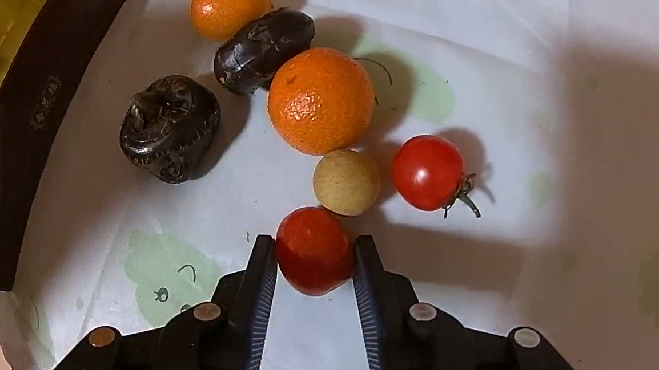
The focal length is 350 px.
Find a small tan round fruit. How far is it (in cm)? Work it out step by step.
Pixel: (347, 182)
Edges: (314, 171), (380, 193)
Size in pixels = √((380 - 314)² + (193 - 171)²) = 70 px
Physical size ≈ 2.4 cm
Distance = focal length · physical size / size in pixels = 350 · 2.4 / 70 = 12.0 cm
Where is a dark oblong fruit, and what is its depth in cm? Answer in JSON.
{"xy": [264, 51], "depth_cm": 12.8}
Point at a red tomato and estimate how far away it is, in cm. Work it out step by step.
Pixel: (316, 250)
Edges: (294, 210), (333, 289)
Size in pixels = √((333 - 294)² + (289 - 210)²) = 88 px
Physical size ≈ 3.0 cm
Distance = focal length · physical size / size in pixels = 350 · 3.0 / 88 = 11.9 cm
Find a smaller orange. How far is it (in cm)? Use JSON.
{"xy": [230, 6], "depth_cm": 15.0}
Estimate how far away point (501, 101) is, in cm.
13.1
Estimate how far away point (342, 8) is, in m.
0.17
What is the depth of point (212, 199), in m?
0.15
